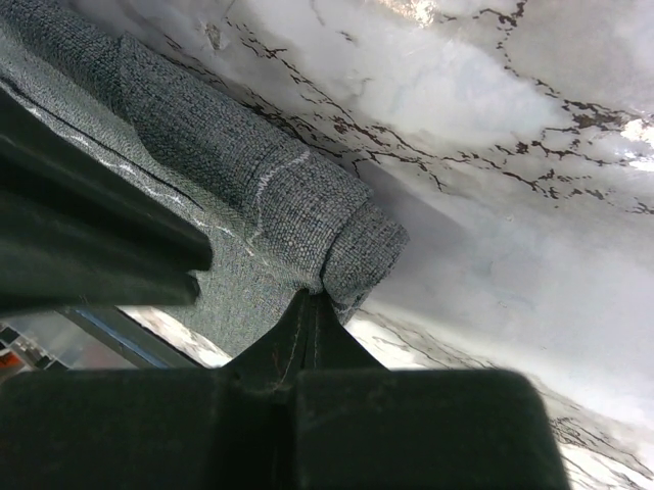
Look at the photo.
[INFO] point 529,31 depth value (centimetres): 7.3
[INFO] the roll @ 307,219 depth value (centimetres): 10.1
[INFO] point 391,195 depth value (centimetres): 11.4
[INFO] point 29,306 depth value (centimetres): 7.8
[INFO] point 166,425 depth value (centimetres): 3.1
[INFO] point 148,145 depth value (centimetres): 11.1
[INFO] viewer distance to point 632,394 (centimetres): 12.2
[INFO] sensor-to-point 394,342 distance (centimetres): 16.5
